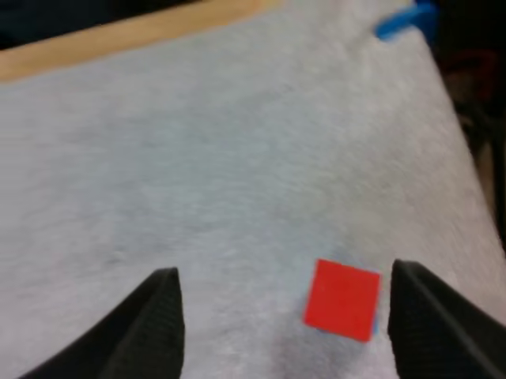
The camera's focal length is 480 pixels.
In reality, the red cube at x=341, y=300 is 3.9 centimetres wide.
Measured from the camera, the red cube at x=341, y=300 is 28.1 centimetres away.
